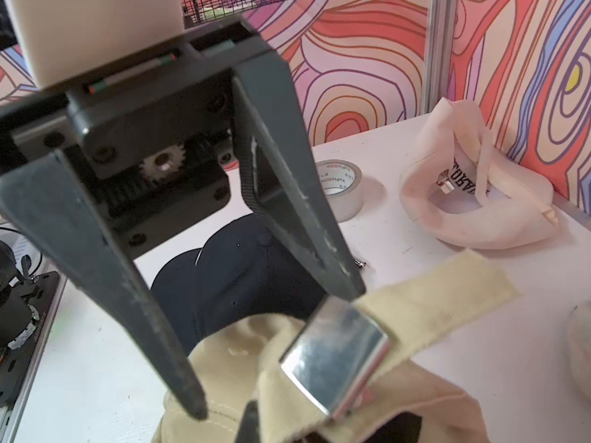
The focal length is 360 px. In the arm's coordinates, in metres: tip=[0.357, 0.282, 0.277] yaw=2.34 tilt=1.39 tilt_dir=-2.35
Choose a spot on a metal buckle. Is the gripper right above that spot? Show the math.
Metal buckle: at (334, 355)
Going straight down, the gripper lands at: (274, 419)
Offset right in the picture ≈ 0.016 m
Offset up in the picture ≈ 0.002 m
Picture right, in the arm's axes = (cos(yaw), sin(yaw)) = (cos(2.34), sin(2.34)) = (-0.696, 0.718)
Picture up, in the arm's axes = (-sin(yaw), cos(yaw)) = (-0.718, -0.696)
Move = offset right × picture right + offset up × picture up = 0.016 × (-0.696, 0.718) + 0.002 × (-0.718, -0.696) = (-0.013, 0.010) m
New position = tip + move = (0.357, 0.282) + (-0.013, 0.010) = (0.344, 0.292) m
Distance to move = √((-0.013)² + 0.010²) = 0.016 m
Lined up (within 0.02 m)? 0.016 < 0.02, so yes
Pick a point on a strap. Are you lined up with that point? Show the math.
Strap: at (420, 308)
Going straight down, the gripper lands at: (274, 419)
Offset right in the picture ≈ 0.038 m
Offset up in the picture ≈ 0.012 m
Picture right, in the arm's axes = (cos(yaw), sin(yaw)) = (cos(2.34), sin(2.34)) = (-0.696, 0.718)
Picture up, in the arm's axes = (-sin(yaw), cos(yaw)) = (-0.718, -0.696)
Move = offset right × picture right + offset up × picture up = 0.038 × (-0.696, 0.718) + 0.012 × (-0.718, -0.696) = (-0.035, 0.019) m
New position = tip + move = (0.357, 0.282) + (-0.035, 0.019) = (0.322, 0.301) m
Distance to move = √((-0.035)² + 0.019²) = 0.040 m
Lined up (within 0.02 m)? 0.040 ≥ 0.02, so no
